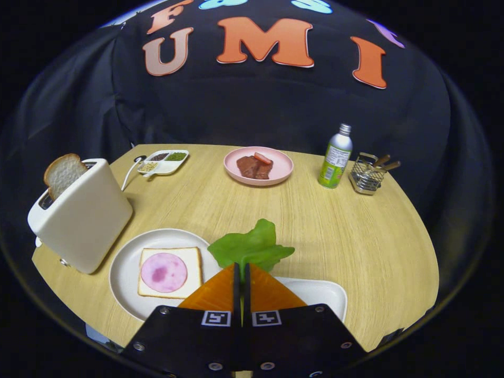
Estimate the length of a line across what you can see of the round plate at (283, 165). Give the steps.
True size ≈ 20.6 cm
Edges: (224, 166), (293, 166)
Size in pixels = 293 - 224 = 69 px
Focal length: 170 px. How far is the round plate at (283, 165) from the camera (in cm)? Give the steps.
Distance from the camera = focal length × true size / size in pixels = 170 × 20.6 / 69 = 50.8 cm
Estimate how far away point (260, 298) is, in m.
0.09
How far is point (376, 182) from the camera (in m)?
0.38
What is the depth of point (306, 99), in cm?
52.2
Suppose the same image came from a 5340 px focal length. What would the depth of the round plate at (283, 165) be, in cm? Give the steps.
Distance from the camera = focal length × true size / size in pixels = 5340 × 20.6 / 69 = 1594.3 cm
